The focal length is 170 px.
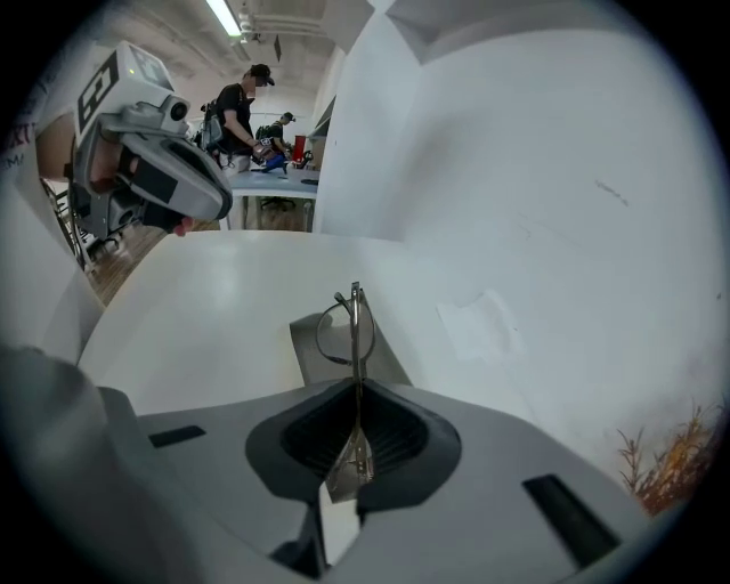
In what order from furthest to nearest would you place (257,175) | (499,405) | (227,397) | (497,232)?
(257,175) > (497,232) > (499,405) > (227,397)

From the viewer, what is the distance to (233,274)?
23.5 centimetres

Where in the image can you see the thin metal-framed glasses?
(348, 325)

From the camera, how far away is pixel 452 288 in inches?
12.52

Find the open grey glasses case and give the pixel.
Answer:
(309, 343)

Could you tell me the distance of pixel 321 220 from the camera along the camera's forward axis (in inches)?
23.14

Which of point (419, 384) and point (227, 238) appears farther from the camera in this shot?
point (227, 238)

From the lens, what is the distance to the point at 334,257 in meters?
0.33

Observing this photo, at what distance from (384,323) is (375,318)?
0.047 feet

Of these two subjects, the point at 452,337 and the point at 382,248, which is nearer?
the point at 452,337

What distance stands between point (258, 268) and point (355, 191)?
1.437 feet

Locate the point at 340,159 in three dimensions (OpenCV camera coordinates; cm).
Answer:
(-7.6, -41.9, 45.6)

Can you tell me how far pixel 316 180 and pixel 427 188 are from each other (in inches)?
36.10

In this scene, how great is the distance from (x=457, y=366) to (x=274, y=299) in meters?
0.27

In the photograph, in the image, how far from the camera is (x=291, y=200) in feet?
7.43

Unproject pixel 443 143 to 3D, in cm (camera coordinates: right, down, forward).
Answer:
(17.4, -33.3, 29.1)

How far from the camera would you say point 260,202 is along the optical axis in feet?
6.26

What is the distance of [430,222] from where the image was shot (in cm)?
36.5

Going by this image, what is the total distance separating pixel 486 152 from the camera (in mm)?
210
